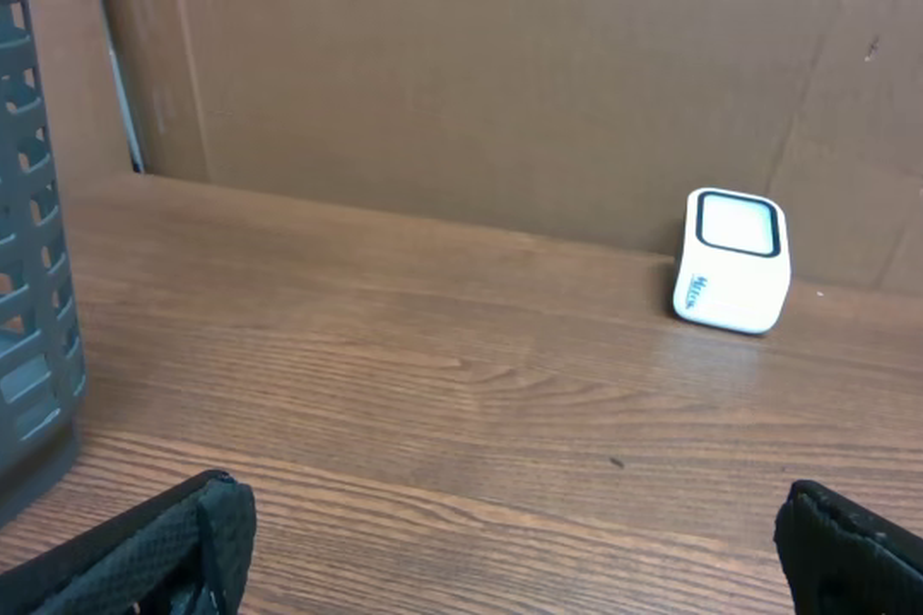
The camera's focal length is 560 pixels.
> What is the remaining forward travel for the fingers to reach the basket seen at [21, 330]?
Approx. 13.7 centimeters.
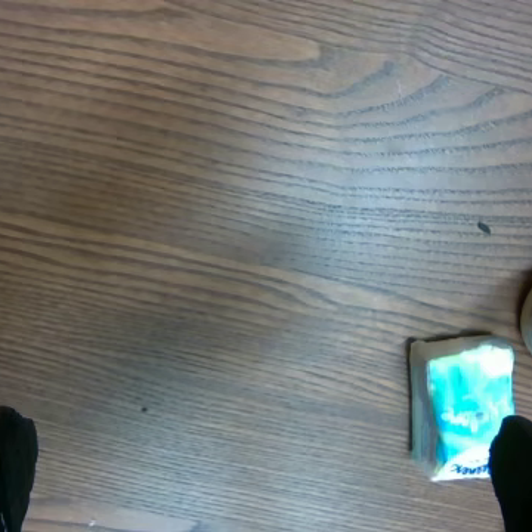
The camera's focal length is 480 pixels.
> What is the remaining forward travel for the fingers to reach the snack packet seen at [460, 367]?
Approx. 13.0 centimeters.
